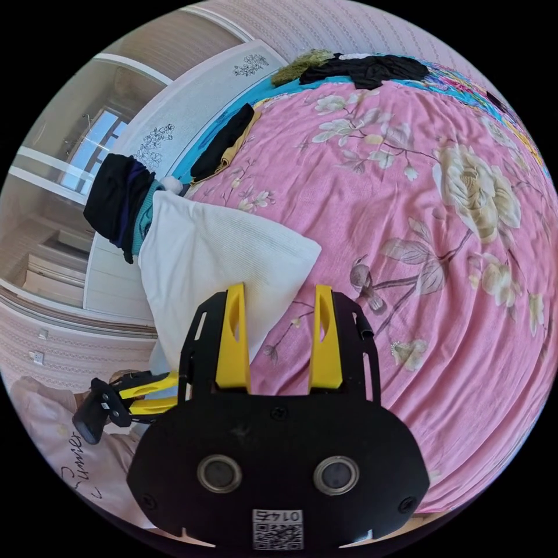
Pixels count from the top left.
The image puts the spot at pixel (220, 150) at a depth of 50.2 cm.
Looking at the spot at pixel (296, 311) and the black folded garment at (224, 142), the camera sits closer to the spot at pixel (296, 311).
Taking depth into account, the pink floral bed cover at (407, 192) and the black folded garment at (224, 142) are 69.0 cm apart.
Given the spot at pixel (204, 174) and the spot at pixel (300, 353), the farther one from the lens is the spot at pixel (204, 174).
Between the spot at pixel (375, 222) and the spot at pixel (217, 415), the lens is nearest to the spot at pixel (217, 415).
